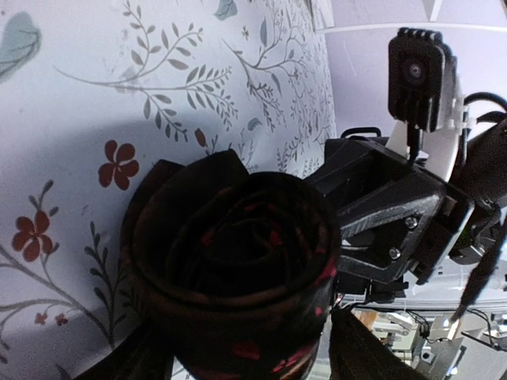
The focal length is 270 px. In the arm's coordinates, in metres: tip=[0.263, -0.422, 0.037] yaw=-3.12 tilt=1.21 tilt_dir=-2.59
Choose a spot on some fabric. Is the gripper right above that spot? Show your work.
Fabric: pixel (230, 251)
Where the gripper would land: (182, 307)
Error right in the picture: about -0.005 m (measured parallel to the ground, though from here the point appears right of the landing spot)
Error up in the picture: about 0.029 m
Picture right, in the arm's axes = (cos(yaw), sin(yaw)) = (cos(-3.12), sin(-3.12)) = (-1.000, -0.022)
Picture up, in the arm's axes = (-sin(yaw), cos(yaw)) = (0.022, -1.000)
Move = error right * picture right + error up * picture up = -0.005 * (-1.000, -0.022) + 0.029 * (0.022, -1.000) = (0.006, -0.029) m
Goal = tip + move = (0.263, -0.422) + (0.006, -0.029) = (0.269, -0.451) m
Distance to move = sqrt(0.006^2 + (-0.029)^2) = 0.030 m
Lined up (within 0.02 m)? 0.030 >= 0.02, so no
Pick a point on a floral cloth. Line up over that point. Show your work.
Floral cloth: pixel (116, 86)
Where the gripper would land: (182, 307)
Error right in the picture: about -0.036 m
Error up in the picture: about 0.084 m
Picture right, in the arm's axes = (cos(yaw), sin(yaw)) = (cos(-3.12), sin(-3.12)) = (-1.000, -0.022)
Picture up, in the arm's axes = (-sin(yaw), cos(yaw)) = (0.022, -1.000)
Move = error right * picture right + error up * picture up = -0.036 * (-1.000, -0.022) + 0.084 * (0.022, -1.000) = (0.038, -0.083) m
Goal = tip + move = (0.263, -0.422) + (0.038, -0.083) = (0.301, -0.505) m
Distance to move = sqrt(0.038^2 + (-0.083)^2) = 0.091 m
Lined up to begin with (within 0.02 m)? 0.091 >= 0.02, so no
